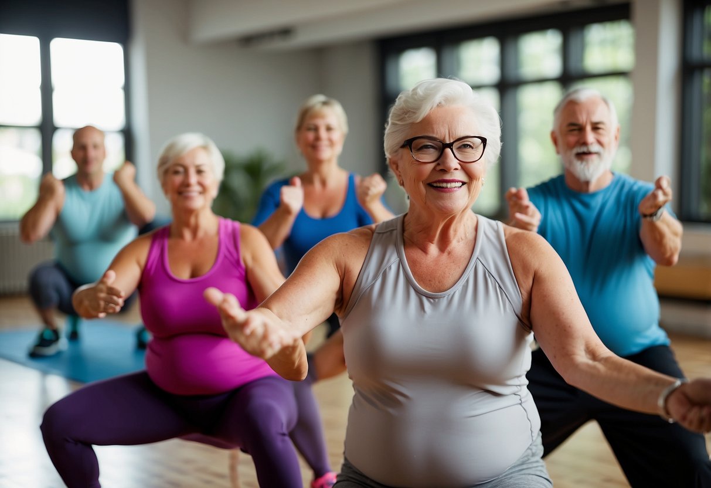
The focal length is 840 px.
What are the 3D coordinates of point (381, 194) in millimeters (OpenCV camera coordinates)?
(98, -188, 3172)

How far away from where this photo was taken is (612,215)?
2.43 metres

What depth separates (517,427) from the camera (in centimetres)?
165

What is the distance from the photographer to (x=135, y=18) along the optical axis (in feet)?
30.0

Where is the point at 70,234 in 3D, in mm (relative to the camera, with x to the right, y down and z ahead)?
(-1755, -59, 5141)

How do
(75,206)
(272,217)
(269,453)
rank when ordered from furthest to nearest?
(75,206)
(272,217)
(269,453)

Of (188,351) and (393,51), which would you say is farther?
(393,51)

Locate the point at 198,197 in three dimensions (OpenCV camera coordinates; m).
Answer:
(-0.46, -0.14, 2.46)

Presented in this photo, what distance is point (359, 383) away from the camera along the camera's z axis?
1.67 m

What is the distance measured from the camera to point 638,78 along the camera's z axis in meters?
6.56

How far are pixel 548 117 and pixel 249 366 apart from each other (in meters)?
6.49

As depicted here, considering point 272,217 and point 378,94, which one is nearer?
point 272,217

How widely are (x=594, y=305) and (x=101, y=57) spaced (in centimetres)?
791

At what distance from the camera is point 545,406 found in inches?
92.0

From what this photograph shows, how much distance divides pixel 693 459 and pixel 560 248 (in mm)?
672

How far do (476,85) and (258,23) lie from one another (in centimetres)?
232

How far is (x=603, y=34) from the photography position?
7.53 m

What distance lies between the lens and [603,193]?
2477 mm

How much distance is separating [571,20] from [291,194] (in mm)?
5555

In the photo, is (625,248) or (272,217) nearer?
(625,248)

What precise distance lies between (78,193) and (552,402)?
3.57m

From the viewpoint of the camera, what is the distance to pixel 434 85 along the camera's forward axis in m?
1.61

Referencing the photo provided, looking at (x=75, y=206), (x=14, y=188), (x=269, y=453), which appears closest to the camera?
(x=269, y=453)
